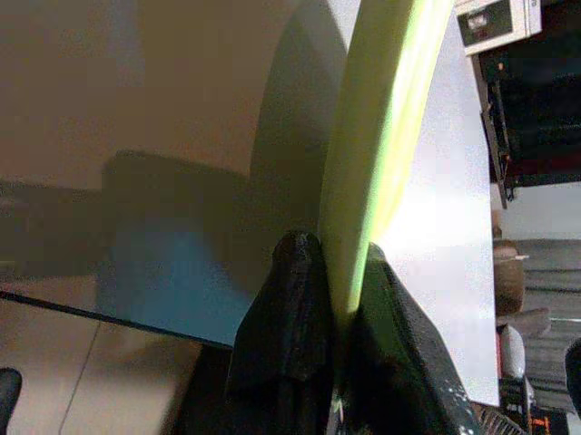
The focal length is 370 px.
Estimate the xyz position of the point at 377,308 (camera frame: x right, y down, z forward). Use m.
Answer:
(0.015, 0.016, 0.065)

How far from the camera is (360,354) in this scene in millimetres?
64

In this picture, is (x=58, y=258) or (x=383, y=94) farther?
(x=58, y=258)

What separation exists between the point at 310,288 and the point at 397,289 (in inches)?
0.64

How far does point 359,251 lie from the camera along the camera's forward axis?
68 millimetres

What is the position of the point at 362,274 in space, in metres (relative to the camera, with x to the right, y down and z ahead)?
(0.013, 0.010, 0.069)

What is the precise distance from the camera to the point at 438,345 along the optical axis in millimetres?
65

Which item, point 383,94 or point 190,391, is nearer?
point 383,94

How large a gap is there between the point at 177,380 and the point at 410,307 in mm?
930

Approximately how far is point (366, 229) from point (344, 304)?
14mm

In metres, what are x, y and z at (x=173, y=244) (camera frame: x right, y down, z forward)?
(-0.035, 0.007, 0.108)

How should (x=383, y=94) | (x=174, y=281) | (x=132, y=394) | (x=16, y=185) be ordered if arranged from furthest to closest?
1. (x=132, y=394)
2. (x=174, y=281)
3. (x=16, y=185)
4. (x=383, y=94)

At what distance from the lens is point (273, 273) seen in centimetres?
7.1

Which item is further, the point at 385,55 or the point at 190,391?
the point at 190,391

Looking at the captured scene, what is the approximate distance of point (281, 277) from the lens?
0.223 ft

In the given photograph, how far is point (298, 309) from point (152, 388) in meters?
0.918

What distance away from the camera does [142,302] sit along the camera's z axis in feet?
0.325

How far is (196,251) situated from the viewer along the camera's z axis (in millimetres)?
113

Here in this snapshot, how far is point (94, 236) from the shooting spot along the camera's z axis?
93 millimetres

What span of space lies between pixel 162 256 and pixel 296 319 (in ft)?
0.189

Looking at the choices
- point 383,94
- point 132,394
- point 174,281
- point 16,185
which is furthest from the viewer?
point 132,394

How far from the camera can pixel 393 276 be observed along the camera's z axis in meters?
0.072
